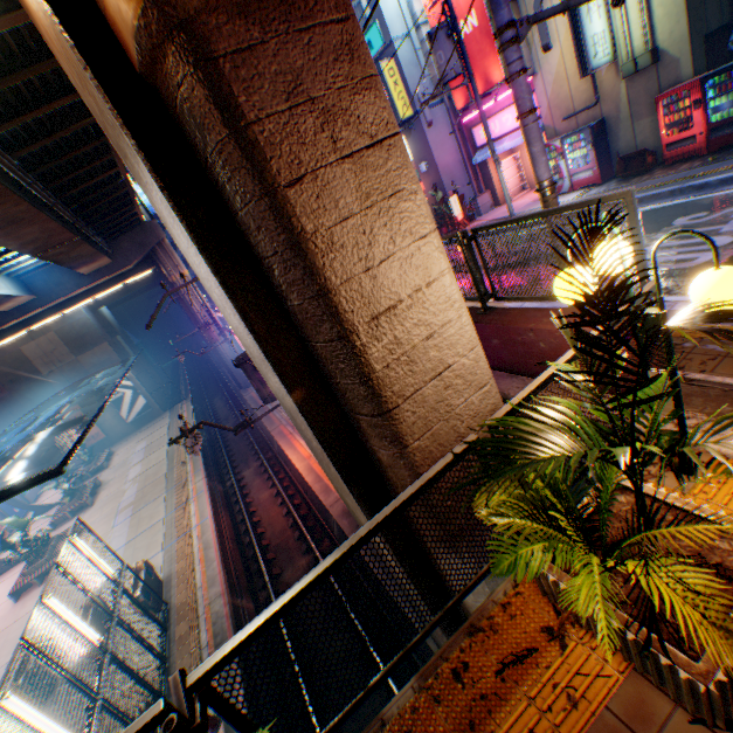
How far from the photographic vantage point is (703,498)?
295 centimetres

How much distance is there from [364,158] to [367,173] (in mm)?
108

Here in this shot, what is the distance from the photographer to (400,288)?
3170 mm

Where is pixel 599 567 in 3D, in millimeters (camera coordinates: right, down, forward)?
(1238, 1071, 2001)

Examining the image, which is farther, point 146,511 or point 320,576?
point 146,511

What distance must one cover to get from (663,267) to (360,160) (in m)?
7.15

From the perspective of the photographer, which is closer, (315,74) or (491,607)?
(315,74)

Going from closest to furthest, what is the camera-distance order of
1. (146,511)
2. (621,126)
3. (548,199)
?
(548,199)
(621,126)
(146,511)

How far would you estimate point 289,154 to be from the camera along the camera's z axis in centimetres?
261

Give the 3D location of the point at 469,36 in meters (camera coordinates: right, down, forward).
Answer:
(4.27, -13.70, 15.62)

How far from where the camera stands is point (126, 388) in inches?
1473

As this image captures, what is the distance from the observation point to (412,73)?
17466mm

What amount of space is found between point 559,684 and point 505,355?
156 inches

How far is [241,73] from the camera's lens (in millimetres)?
2403

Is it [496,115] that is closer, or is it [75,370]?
[496,115]

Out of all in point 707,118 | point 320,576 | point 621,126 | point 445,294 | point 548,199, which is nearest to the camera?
point 320,576

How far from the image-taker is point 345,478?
13.5 ft

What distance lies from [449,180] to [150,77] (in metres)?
19.0

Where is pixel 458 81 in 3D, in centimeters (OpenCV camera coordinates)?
(419, -1297, 1708)

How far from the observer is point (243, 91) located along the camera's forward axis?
2.42m

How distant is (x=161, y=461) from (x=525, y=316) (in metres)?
29.5

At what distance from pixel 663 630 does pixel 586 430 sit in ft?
3.74

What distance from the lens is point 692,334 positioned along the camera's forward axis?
4.88m
